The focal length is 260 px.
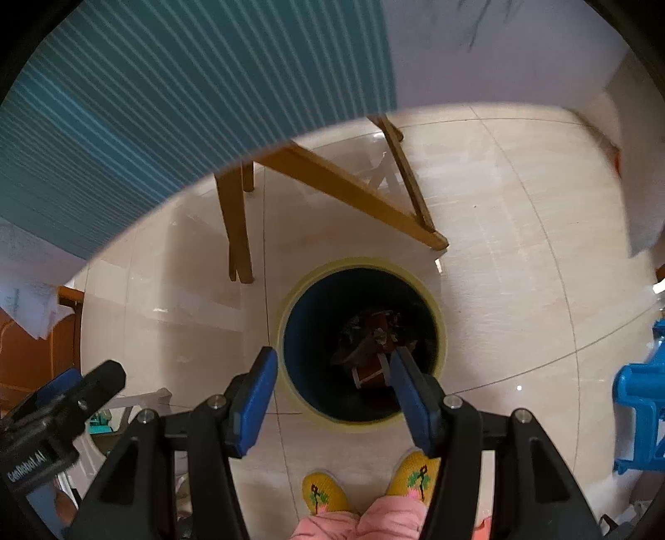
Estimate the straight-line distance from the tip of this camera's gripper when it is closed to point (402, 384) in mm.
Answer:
42

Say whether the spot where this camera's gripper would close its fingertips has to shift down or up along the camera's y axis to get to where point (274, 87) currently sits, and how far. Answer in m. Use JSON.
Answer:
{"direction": "up", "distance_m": 0.101}

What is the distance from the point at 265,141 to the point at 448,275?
21.41 inches

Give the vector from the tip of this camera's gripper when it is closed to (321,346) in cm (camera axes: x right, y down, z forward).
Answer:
(-2.4, 8.0, 35.1)

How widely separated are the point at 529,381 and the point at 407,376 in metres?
0.566

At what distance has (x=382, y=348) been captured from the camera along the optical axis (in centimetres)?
49.4

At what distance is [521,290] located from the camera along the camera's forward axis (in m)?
0.482

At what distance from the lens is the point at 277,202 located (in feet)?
2.410

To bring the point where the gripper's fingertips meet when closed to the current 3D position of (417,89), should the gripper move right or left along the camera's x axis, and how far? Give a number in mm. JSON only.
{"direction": "right", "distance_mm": 30}

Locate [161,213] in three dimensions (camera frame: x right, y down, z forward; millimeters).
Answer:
(-790, -335, 941)

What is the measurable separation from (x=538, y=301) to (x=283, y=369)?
0.578 meters

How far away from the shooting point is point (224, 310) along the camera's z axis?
696 millimetres

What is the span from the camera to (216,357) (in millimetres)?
667

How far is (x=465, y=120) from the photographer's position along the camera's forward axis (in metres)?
0.636

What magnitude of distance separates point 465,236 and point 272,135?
58.7cm

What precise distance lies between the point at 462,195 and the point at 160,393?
110.9cm

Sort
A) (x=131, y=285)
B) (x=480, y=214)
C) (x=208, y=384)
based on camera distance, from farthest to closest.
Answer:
(x=131, y=285) > (x=208, y=384) > (x=480, y=214)

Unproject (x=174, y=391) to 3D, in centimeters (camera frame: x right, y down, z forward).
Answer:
(-54.0, 35.9, 68.7)

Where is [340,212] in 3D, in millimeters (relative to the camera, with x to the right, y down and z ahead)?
(18, -197, 662)

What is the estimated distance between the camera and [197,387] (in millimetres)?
663

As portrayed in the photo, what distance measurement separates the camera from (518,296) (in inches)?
18.95

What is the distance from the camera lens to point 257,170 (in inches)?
31.56

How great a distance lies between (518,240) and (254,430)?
677 mm

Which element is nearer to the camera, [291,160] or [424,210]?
[291,160]

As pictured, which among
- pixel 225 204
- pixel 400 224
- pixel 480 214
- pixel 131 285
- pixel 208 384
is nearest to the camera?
pixel 225 204

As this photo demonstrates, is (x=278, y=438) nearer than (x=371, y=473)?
No

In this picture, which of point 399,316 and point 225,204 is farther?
point 399,316
